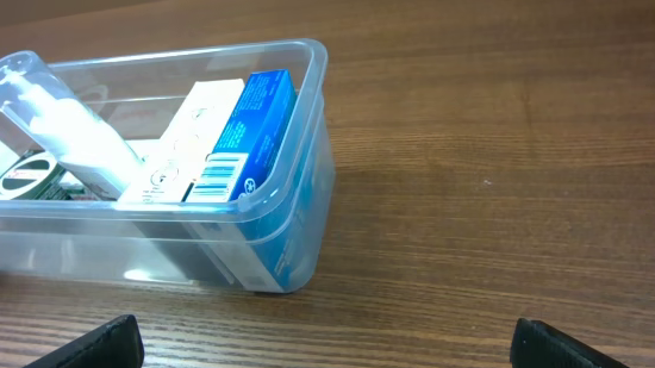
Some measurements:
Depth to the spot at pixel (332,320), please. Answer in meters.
0.221m or so.
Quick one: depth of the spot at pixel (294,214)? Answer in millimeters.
Roughly 210mm from the viewpoint.
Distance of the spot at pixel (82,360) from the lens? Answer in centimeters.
Maybe 7.2cm.
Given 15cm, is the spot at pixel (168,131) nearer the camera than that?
nope
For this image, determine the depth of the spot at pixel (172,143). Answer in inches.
It's roughly 8.8in from the lens.
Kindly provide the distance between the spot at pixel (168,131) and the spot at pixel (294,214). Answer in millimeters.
Approximately 95mm.
